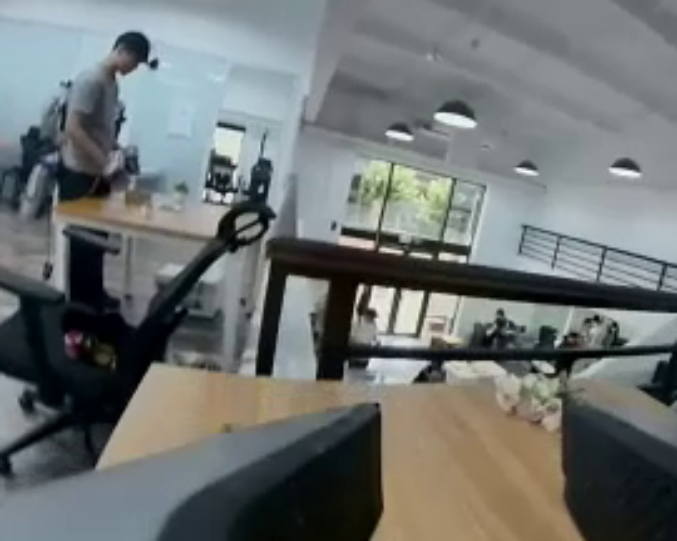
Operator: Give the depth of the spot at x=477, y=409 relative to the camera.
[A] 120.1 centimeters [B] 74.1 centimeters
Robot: B
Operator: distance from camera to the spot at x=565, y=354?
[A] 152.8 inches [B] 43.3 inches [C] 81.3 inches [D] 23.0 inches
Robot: B
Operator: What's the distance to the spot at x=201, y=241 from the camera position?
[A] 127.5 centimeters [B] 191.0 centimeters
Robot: B
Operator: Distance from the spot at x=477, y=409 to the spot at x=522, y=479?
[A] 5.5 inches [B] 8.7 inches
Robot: B
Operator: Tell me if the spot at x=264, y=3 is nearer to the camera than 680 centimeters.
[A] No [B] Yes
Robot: B
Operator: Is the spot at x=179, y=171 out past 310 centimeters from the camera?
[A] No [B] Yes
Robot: B
